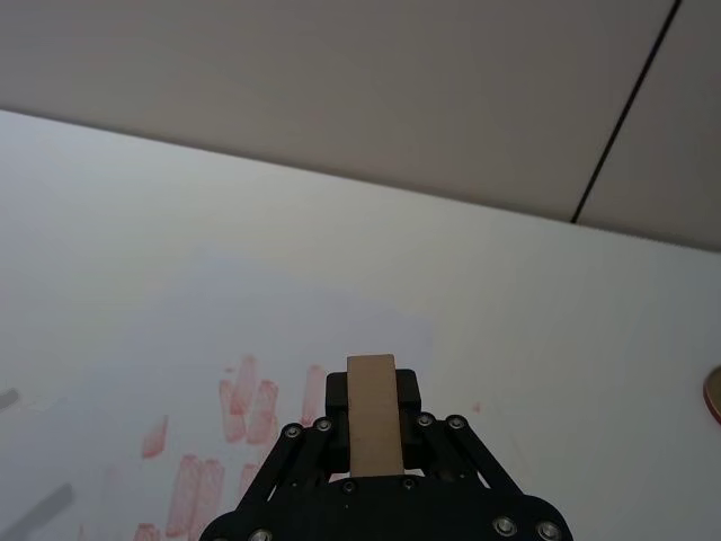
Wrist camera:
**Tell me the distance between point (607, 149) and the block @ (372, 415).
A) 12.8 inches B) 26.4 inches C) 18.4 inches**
A) 12.8 inches

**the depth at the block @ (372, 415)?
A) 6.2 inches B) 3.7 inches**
A) 6.2 inches

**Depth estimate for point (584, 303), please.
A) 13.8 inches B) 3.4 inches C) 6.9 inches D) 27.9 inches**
A) 13.8 inches

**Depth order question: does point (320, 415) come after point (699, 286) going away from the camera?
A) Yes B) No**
B) No

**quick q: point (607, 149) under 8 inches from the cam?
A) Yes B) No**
B) No

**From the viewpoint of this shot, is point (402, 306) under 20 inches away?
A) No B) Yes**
B) Yes

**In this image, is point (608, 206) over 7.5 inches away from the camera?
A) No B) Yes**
B) Yes

